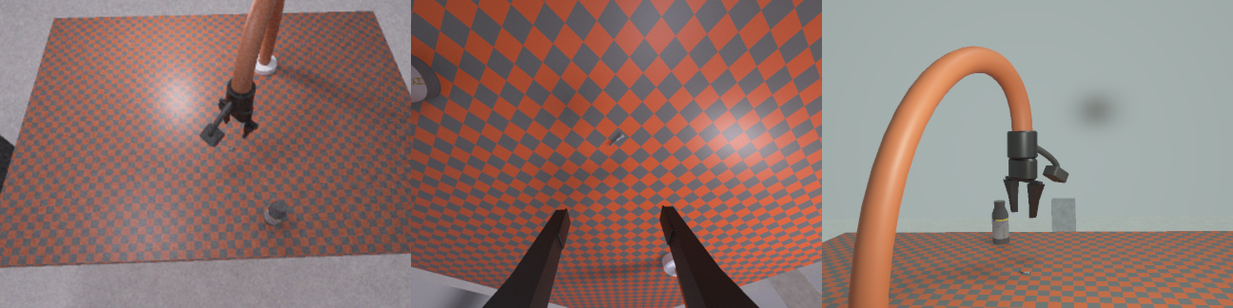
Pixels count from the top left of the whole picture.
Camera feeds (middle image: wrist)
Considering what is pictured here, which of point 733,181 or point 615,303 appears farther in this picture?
point 615,303

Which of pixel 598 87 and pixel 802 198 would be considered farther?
pixel 802 198

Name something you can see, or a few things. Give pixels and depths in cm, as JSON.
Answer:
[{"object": "bolt", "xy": [616, 140], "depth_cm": 19.9}]

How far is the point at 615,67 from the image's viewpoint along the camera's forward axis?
159 millimetres

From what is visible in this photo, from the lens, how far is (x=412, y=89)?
14.4 cm

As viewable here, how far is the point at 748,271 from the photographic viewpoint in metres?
0.404

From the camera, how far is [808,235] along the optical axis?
0.320 meters

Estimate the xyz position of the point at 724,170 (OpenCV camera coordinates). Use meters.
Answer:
(0.166, 0.026, 0.230)

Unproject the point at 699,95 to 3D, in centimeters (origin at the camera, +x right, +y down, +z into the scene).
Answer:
(9.6, -6.7, 17.4)

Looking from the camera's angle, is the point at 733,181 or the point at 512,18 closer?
the point at 512,18

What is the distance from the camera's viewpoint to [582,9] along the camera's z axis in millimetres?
136

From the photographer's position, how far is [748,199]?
0.263 metres

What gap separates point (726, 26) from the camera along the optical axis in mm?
142

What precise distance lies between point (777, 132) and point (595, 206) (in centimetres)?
28.9

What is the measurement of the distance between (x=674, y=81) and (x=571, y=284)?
1.860ft

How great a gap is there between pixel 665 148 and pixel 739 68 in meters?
0.116

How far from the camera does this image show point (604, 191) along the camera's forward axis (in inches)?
9.88

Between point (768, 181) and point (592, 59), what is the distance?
1.035 feet
